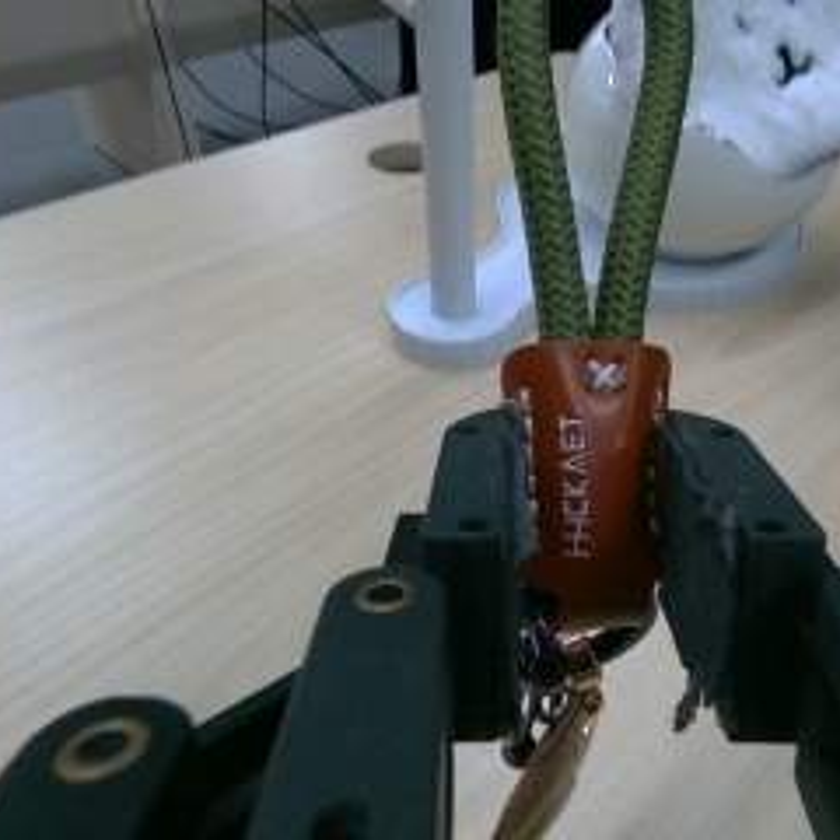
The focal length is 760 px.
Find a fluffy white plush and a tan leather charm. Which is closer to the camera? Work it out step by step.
Fluffy white plush: pixel (803, 61), depth ~ 33.5 cm
Tan leather charm: pixel (586, 386), depth ~ 9.0 cm
Depths: 9.0 < 33.5
Answer: tan leather charm
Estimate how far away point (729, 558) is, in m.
0.073
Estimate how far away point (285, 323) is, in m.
0.351
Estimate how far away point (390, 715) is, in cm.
5.4
